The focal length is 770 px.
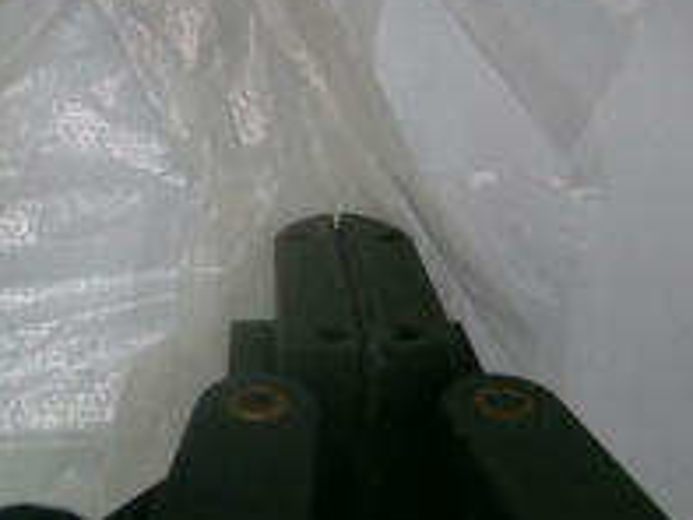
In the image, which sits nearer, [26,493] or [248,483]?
[248,483]

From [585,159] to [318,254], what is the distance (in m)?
0.055

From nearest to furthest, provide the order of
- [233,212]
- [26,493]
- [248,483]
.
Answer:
[248,483] → [26,493] → [233,212]

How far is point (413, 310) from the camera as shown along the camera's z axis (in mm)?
85

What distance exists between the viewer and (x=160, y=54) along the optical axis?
12.3 cm

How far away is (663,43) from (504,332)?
71mm

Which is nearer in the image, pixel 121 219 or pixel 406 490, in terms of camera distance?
pixel 406 490

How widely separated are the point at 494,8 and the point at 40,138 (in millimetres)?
83

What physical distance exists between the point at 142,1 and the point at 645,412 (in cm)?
10.6

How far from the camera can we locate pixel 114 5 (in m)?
0.126

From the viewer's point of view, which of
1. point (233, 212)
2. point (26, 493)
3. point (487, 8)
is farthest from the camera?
point (487, 8)

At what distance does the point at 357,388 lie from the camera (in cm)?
8.0

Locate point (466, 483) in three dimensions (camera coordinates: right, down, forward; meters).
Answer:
(0.010, 0.020, 0.069)

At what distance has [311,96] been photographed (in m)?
0.123

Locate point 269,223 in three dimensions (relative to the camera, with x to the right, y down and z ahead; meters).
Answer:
(-0.012, -0.005, 0.112)

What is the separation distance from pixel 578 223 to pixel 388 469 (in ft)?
0.196

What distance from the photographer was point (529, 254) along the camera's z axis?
0.374 feet

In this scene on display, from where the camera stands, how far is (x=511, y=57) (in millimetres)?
133

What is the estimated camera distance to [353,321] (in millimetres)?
84

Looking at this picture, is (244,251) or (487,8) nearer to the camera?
(244,251)

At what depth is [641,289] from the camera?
0.131m

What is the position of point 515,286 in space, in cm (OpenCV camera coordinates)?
(2.3, 0.4, 11.2)
